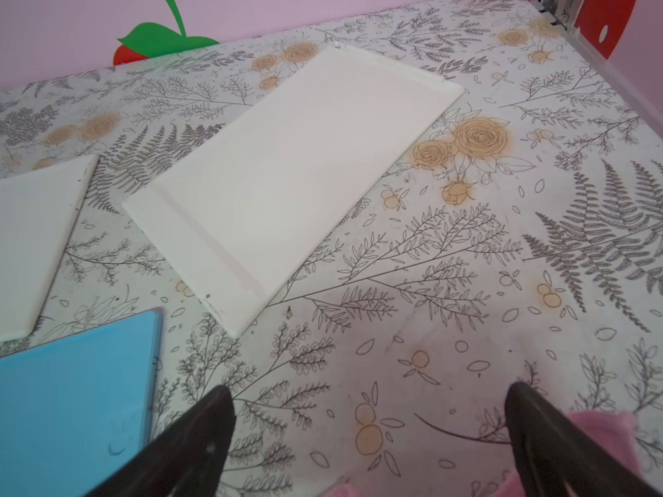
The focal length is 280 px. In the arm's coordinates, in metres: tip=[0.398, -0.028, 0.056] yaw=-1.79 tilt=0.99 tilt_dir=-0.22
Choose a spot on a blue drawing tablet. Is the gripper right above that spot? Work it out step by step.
Blue drawing tablet: at (65, 396)
Where the gripper would land: (369, 409)
Offset right in the picture ≈ -0.165 m
Offset up in the picture ≈ 0.003 m
Picture right, in the arm's axes = (cos(yaw), sin(yaw)) = (cos(-1.79), sin(-1.79)) = (-0.217, -0.976)
Picture up, in the arm's axes = (-sin(yaw), cos(yaw)) = (0.976, -0.217)
Move = offset right * picture right + offset up * picture up = -0.165 * (-0.217, -0.976) + 0.003 * (0.976, -0.217) = (0.039, 0.160) m
New position = tip + move = (0.398, -0.028) + (0.039, 0.160) = (0.437, 0.132) m
Distance to move = sqrt(0.039^2 + 0.160^2) = 0.165 m
Lined up (within 0.02 m)? 0.165 >= 0.02, so no
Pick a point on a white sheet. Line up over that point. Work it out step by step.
White sheet: at (236, 214)
Where the gripper would land: (369, 409)
Offset right in the picture ≈ -0.094 m
Offset up in the picture ≈ 0.110 m
Picture right, in the arm's axes = (cos(yaw), sin(yaw)) = (cos(-1.79), sin(-1.79)) = (-0.217, -0.976)
Picture up, in the arm's axes = (-sin(yaw), cos(yaw)) = (0.976, -0.217)
Move = offset right * picture right + offset up * picture up = -0.094 * (-0.217, -0.976) + 0.110 * (0.976, -0.217) = (0.128, 0.068) m
New position = tip + move = (0.398, -0.028) + (0.128, 0.068) = (0.526, 0.040) m
Distance to move = sqrt(0.128^2 + 0.068^2) = 0.145 m
Lined up before the move (within 0.02 m)? 0.145 >= 0.02, so no
